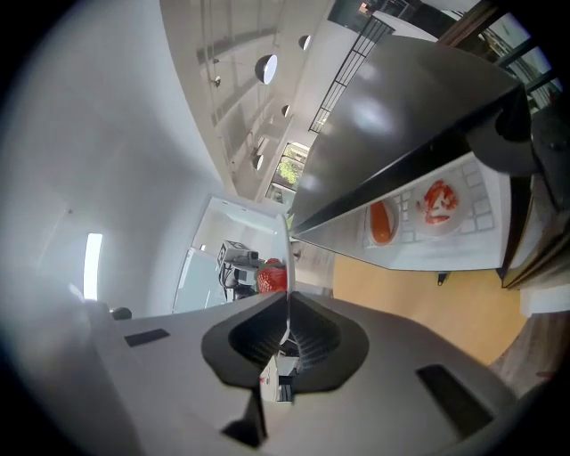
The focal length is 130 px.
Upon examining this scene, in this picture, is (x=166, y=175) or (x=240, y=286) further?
(x=166, y=175)

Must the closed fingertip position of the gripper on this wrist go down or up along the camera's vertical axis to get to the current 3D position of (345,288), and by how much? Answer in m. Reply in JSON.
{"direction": "down", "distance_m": 0.304}

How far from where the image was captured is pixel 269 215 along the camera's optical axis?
7.038ft

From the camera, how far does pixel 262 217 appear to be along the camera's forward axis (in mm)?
2208

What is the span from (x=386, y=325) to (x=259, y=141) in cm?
524.9

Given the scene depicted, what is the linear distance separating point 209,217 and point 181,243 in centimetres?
62.9

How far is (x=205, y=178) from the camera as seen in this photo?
6.037ft

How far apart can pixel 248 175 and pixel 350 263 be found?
4.607 metres

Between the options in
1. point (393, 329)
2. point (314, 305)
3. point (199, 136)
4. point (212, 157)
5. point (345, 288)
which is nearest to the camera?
point (393, 329)

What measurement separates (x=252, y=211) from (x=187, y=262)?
4.457 feet

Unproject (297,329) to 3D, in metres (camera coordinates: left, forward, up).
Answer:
(-0.007, 0.092, -0.083)

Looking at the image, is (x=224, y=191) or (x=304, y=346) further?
(x=224, y=191)

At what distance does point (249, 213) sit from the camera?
7.119 ft

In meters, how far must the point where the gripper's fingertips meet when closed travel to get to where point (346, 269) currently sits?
0.767

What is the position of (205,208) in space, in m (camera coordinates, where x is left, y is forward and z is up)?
(1.323, 1.942, 0.274)

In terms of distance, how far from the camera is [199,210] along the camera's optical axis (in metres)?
1.917

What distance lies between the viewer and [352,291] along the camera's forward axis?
0.642 m

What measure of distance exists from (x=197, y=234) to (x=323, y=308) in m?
2.358

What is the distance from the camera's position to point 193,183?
1.927 meters

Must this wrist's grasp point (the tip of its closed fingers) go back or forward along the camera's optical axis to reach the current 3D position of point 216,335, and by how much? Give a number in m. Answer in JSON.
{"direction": "back", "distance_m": 0.059}

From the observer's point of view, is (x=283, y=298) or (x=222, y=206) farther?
(x=222, y=206)

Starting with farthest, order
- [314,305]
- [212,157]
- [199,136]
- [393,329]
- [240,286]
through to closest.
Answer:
[212,157]
[199,136]
[240,286]
[314,305]
[393,329]

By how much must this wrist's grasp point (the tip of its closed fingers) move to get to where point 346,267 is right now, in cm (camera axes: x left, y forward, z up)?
(-35.7, 65.2, -19.7)

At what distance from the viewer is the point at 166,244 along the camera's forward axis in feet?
5.747

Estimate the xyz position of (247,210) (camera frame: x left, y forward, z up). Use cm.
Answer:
(66.4, 210.3, 24.8)

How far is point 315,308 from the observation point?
0.077 m

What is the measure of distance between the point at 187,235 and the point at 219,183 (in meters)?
0.969
